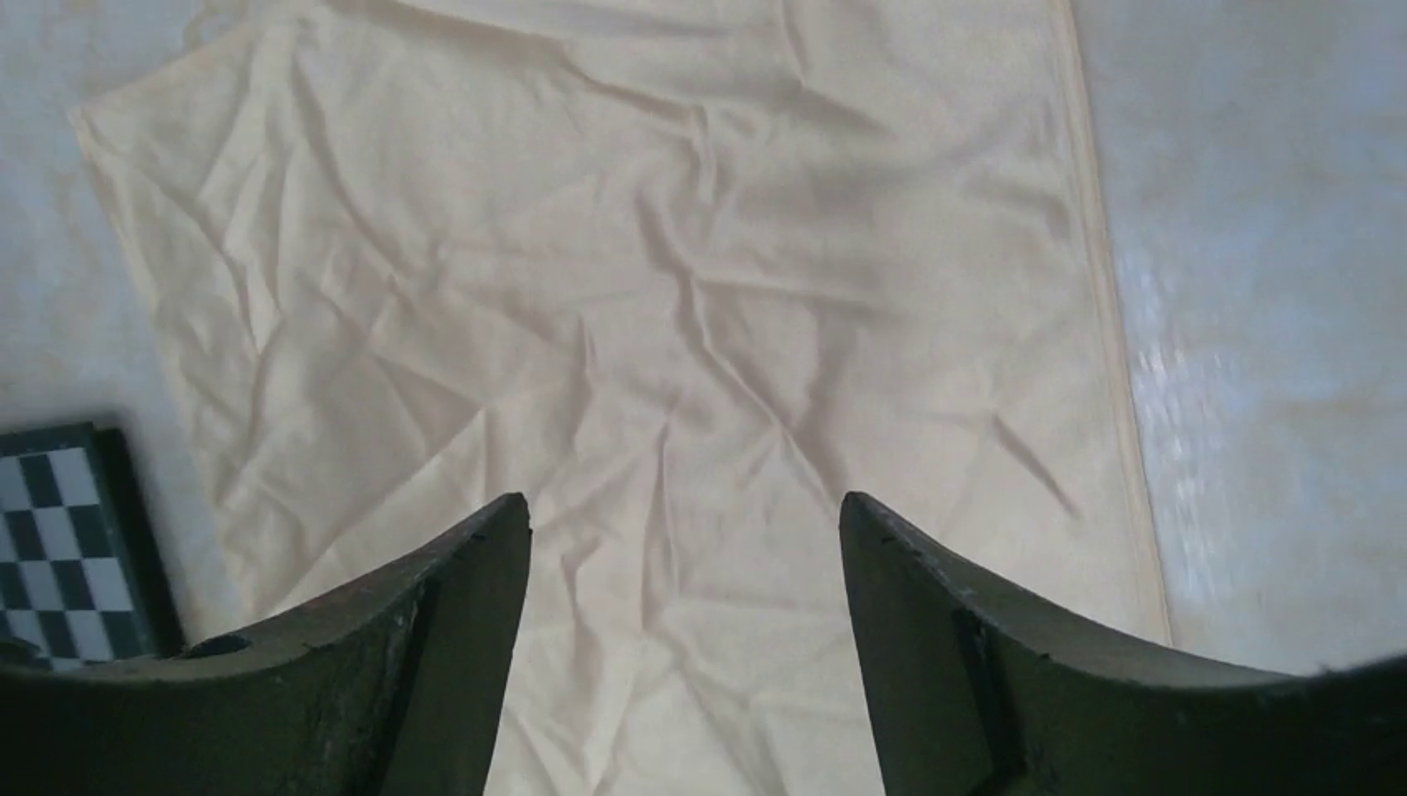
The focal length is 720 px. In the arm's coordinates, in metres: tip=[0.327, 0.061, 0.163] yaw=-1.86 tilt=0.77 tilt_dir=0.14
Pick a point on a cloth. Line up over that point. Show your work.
Cloth: pixel (647, 261)
Spot straight below the gripper: (830, 393)
Error right in the picture ≈ -0.078 m
Error up in the picture ≈ 0.051 m
Picture right, in the arm's axes = (cos(yaw), sin(yaw)) = (cos(-1.86), sin(-1.86)) = (-0.285, -0.958)
Picture up, in the arm's axes = (-sin(yaw), cos(yaw)) = (0.958, -0.285)
Move = error right * picture right + error up * picture up = -0.078 * (-0.285, -0.958) + 0.051 * (0.958, -0.285) = (0.071, 0.060) m
Goal = tip + move = (0.327, 0.061) + (0.071, 0.060) = (0.398, 0.121) m
Length of the move = sqrt(0.071^2 + 0.060^2) = 0.093 m
Lined up before the move (within 0.02 m)? 0.093 >= 0.02, so no
